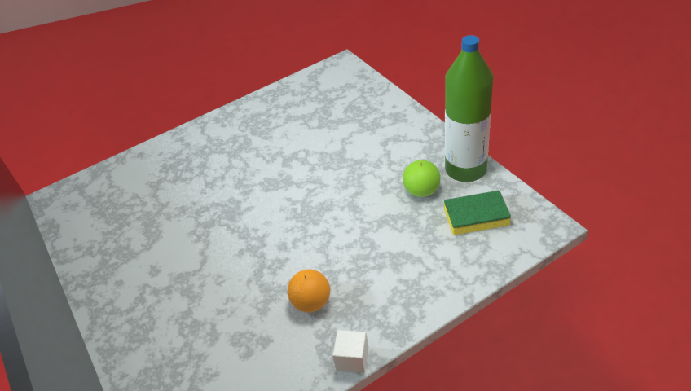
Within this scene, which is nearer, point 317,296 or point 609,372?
point 317,296

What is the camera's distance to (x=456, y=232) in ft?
3.956

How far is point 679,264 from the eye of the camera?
2.034 m

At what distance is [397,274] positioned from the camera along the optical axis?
1163 mm

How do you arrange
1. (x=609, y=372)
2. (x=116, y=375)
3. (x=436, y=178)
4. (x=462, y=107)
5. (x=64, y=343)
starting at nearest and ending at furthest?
(x=64, y=343) → (x=116, y=375) → (x=462, y=107) → (x=436, y=178) → (x=609, y=372)

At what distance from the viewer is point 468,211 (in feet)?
3.986

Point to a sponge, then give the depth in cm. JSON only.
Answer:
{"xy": [477, 213], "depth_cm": 120.9}

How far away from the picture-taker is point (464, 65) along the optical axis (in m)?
1.133

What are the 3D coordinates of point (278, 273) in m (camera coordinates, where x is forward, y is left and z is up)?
(1.195, 0.127, -0.147)

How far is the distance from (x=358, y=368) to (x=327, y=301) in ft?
0.455

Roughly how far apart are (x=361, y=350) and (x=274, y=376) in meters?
0.157

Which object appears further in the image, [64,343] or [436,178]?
[436,178]

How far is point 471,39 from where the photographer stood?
1.119 meters

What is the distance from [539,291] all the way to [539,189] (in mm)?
461

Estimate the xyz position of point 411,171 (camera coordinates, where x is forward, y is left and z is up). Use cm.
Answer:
(125.4, -13.2, 4.8)

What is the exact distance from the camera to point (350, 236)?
4.065 ft

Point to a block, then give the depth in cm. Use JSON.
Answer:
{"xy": [350, 351], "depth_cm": 100.7}

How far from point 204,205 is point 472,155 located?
22.44 inches

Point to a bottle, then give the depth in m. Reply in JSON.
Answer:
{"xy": [468, 113], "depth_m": 1.181}

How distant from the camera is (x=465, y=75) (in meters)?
1.137
